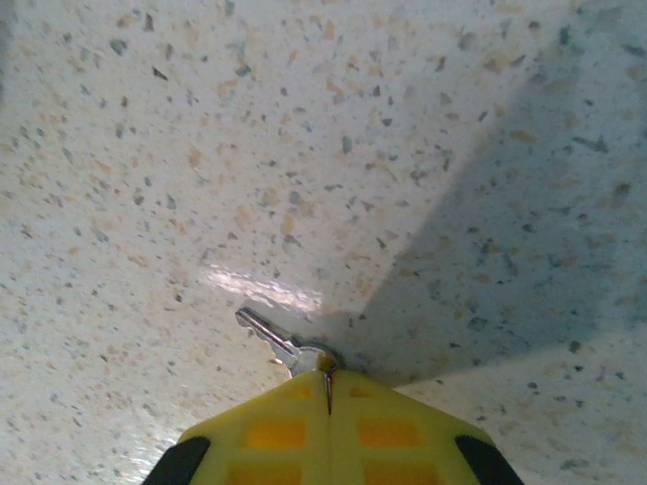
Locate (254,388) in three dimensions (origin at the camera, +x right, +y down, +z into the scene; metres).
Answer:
(-0.019, 0.038, 0.105)

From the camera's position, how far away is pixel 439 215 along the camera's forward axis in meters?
0.08

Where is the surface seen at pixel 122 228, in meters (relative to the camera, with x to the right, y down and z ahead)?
(-0.053, -0.005, 0.103)

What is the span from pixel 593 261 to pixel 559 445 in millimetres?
41

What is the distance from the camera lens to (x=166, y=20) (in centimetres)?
8.2

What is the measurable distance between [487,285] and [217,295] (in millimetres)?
63

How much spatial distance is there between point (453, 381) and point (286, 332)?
40 mm

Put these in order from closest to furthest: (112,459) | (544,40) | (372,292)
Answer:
(544,40)
(372,292)
(112,459)

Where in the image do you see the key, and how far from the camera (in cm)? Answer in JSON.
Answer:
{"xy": [270, 340], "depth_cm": 9.9}

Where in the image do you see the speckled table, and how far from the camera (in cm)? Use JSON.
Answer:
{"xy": [404, 121], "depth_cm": 7.3}

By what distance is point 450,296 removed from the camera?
0.263 feet

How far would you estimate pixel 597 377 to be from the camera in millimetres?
76

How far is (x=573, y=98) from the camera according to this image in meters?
0.06

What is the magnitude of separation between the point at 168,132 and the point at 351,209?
46 millimetres

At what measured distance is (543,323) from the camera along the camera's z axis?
0.08 meters

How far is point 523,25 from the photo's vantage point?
6.3 centimetres

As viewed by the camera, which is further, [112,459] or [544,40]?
[112,459]

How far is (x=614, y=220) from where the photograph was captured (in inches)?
2.63

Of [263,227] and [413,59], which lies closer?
[413,59]
